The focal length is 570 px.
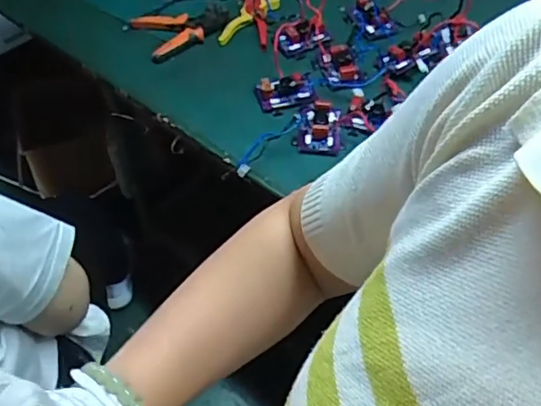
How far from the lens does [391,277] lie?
27.0cm

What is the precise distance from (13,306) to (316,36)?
0.716 metres

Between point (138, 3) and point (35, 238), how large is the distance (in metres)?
0.640

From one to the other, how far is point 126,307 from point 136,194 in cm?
36.4

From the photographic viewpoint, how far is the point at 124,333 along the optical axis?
4.890 feet

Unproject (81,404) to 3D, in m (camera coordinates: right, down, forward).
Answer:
(-0.116, 0.124, 0.344)

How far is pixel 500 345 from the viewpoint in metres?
0.213

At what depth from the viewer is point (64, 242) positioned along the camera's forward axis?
0.683 meters

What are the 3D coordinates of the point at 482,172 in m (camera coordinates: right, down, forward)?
(0.089, -0.013, 0.248)

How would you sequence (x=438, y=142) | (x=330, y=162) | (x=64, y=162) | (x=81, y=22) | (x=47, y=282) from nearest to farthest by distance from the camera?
(x=438, y=142)
(x=47, y=282)
(x=330, y=162)
(x=81, y=22)
(x=64, y=162)

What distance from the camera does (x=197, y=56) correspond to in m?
1.065

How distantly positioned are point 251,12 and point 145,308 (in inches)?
32.58

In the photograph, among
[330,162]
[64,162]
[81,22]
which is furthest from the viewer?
[64,162]

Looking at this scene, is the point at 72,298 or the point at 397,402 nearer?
the point at 397,402

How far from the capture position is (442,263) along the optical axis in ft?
0.819

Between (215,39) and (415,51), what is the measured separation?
14.21 inches

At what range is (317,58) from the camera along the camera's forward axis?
40.96 inches

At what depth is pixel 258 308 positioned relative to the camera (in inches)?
16.43

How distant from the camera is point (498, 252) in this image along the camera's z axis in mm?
231

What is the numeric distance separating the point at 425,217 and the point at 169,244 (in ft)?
3.932

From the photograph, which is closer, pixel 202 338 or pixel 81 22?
pixel 202 338

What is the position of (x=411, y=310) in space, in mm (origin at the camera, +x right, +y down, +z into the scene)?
(61, 47, 253)

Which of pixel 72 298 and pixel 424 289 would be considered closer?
pixel 424 289
